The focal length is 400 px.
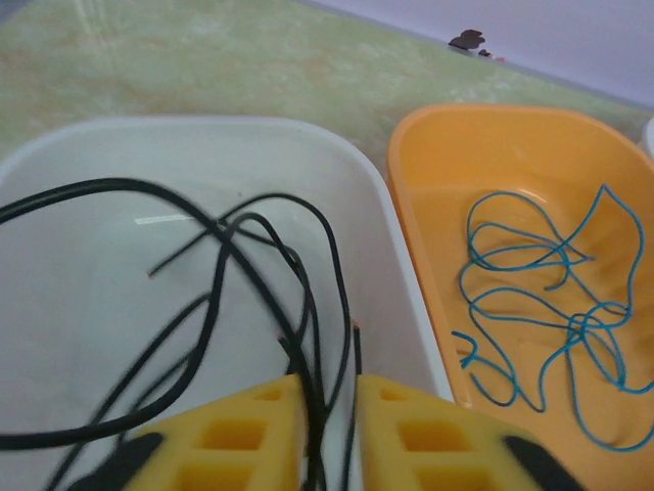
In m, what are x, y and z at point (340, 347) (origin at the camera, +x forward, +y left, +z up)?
(0.206, -0.007, -0.052)

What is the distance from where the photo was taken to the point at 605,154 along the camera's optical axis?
0.794 feet

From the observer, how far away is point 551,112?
0.236 meters

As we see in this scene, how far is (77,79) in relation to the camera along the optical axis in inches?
10.62

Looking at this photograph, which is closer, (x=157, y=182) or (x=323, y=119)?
(x=157, y=182)

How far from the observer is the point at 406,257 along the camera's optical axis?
0.545ft

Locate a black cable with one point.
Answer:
(242, 259)

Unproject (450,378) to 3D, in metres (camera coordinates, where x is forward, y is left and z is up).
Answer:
(0.144, -0.044, -0.048)

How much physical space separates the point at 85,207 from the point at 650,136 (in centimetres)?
32.0

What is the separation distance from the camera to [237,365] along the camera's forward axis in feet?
0.633

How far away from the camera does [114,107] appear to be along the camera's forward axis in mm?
263

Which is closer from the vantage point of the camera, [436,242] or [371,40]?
[436,242]

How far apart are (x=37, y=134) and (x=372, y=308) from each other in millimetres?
226

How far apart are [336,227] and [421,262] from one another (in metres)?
0.064

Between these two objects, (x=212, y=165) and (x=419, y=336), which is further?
(x=212, y=165)

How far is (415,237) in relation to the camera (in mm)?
172

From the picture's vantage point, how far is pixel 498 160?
0.846 ft

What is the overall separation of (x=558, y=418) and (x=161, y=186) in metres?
0.237

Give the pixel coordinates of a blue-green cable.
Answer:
(542, 297)
